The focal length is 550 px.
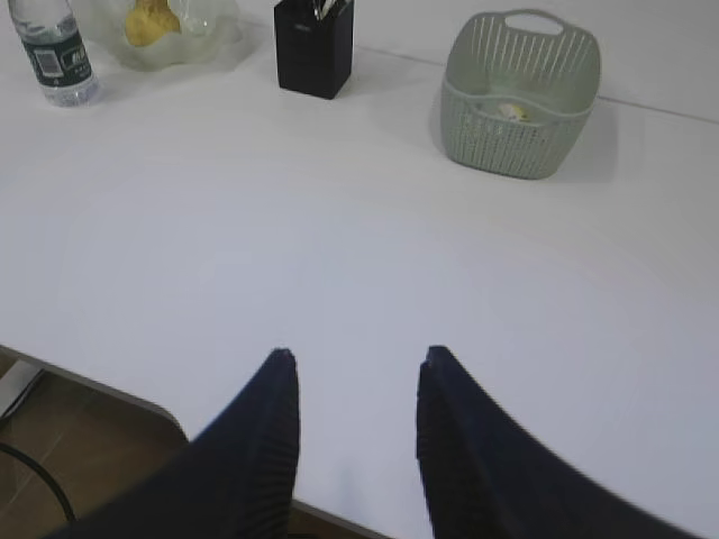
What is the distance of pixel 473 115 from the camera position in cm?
54.6

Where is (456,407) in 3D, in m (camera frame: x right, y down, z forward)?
(0.016, 0.026, 0.091)

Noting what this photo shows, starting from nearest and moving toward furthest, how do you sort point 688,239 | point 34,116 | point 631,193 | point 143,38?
point 688,239 → point 631,193 → point 34,116 → point 143,38

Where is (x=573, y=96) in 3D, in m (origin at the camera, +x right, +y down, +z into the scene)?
(0.249, -0.180, 0.653)

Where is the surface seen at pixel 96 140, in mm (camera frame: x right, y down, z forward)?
(-293, -119, 612)

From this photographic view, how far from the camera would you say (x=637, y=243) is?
1.735ft

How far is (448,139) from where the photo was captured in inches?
23.38

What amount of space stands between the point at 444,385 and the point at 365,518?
29.4 cm

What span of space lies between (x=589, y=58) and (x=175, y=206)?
48.1 centimetres

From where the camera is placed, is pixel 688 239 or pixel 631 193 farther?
pixel 631 193

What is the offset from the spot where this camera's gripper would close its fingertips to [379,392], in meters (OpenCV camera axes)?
(0.014, 0.082, 0.291)

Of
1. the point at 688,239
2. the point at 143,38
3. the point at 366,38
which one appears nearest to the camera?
the point at 688,239

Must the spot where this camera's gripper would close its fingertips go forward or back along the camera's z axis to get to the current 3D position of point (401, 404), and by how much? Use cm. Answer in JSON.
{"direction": "forward", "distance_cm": 28.5}

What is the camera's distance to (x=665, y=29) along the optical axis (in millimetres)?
847

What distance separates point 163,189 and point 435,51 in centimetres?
43.3

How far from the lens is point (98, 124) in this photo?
0.63 meters

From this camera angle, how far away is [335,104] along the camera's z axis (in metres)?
0.68

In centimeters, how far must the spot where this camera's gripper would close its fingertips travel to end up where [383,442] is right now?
28.8

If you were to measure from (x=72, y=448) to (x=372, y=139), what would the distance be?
1.01m

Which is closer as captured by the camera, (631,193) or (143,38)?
(631,193)

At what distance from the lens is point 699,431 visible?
1.309 feet

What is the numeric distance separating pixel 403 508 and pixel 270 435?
30.6 centimetres

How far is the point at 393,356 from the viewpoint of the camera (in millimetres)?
434

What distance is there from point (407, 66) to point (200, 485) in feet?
2.41

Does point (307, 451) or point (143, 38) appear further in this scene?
point (143, 38)

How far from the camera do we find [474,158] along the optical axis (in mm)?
587

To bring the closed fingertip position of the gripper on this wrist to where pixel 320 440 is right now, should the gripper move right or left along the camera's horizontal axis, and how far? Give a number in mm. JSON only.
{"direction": "left", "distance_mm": 28}
